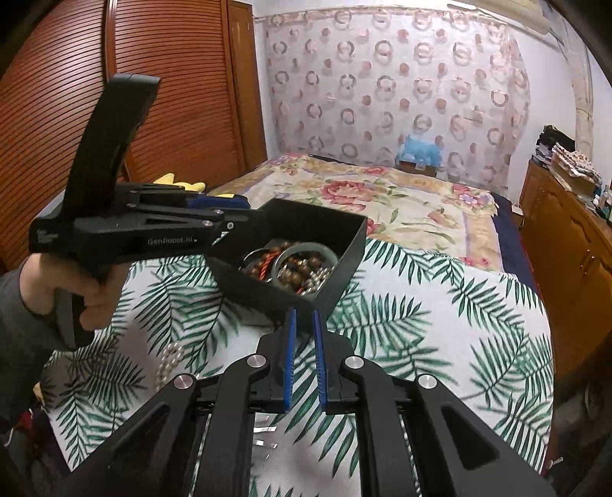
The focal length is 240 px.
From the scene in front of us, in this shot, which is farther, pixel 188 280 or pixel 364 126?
pixel 364 126

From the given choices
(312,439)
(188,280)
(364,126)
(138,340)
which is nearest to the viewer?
(312,439)

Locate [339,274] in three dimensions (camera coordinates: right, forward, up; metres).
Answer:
(0.031, 0.209, -0.015)

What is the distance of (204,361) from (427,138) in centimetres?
203.4

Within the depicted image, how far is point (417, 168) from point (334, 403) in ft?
5.99

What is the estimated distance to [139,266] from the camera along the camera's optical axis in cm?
30.7

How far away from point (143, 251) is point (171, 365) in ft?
0.47

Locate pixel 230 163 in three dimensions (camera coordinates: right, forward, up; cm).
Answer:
(-43.7, 125.9, 55.7)

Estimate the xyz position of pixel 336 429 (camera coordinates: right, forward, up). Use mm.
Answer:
(24, 141, -128)

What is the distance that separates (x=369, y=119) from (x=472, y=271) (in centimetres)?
187.1

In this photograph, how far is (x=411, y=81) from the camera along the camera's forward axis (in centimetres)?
130.8

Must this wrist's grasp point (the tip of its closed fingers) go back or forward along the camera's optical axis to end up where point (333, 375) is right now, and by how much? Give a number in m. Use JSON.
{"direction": "back", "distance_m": 0.054}

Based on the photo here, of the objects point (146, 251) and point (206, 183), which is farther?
point (206, 183)

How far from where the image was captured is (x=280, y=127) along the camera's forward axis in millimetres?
2090

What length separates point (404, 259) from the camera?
0.27 metres

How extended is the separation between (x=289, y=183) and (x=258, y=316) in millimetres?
1071

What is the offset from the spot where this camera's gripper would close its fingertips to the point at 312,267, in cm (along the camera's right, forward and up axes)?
(0.7, 12.5, 2.6)

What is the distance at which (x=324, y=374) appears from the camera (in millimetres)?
76

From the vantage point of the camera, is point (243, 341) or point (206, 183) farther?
point (206, 183)

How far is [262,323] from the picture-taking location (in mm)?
223

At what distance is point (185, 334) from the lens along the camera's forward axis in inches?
8.47

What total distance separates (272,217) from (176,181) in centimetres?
94.3

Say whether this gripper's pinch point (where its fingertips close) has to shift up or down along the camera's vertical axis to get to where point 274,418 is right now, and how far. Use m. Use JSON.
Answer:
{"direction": "down", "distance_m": 0.088}

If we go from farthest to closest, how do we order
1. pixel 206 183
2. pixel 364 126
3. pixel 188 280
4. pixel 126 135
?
pixel 364 126 > pixel 206 183 > pixel 188 280 > pixel 126 135

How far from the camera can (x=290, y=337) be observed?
9.7cm

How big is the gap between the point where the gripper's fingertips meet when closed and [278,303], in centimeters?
7.2

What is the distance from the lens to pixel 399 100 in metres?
1.46
